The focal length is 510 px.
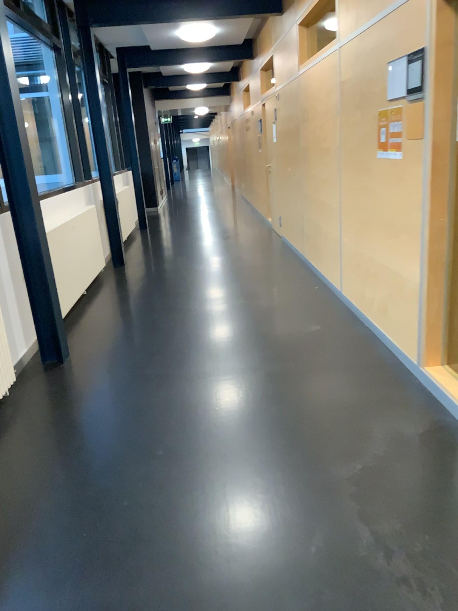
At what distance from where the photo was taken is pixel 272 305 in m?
4.47

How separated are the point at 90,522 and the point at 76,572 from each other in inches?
9.8

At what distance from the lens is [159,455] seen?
2.43 meters

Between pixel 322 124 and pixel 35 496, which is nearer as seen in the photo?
pixel 35 496

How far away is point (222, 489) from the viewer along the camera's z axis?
2.16 m

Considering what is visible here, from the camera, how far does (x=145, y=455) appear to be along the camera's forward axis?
2.44m

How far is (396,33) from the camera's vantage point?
9.44ft

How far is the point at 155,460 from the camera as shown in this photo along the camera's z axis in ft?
7.86

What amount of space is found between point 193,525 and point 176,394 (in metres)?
1.13

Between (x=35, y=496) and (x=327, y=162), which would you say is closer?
(x=35, y=496)

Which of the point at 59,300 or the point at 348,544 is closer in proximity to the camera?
the point at 348,544

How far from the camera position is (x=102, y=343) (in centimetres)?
392

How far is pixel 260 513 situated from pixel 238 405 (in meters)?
0.88

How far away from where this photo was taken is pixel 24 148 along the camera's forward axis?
132 inches

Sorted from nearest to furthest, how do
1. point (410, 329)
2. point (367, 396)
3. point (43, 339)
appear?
1. point (367, 396)
2. point (410, 329)
3. point (43, 339)

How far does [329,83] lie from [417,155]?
1.90m

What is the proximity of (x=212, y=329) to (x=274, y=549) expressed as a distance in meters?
2.31

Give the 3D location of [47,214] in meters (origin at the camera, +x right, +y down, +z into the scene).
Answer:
(-1.59, -0.74, 4.45)

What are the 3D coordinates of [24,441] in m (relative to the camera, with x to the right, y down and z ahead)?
(-1.06, 0.74, 2.63)

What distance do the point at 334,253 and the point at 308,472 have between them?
109 inches

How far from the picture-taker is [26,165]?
3.40 meters

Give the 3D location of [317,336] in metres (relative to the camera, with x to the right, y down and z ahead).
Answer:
(0.66, 0.28, 3.73)

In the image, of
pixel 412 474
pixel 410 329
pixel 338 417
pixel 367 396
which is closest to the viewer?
pixel 412 474
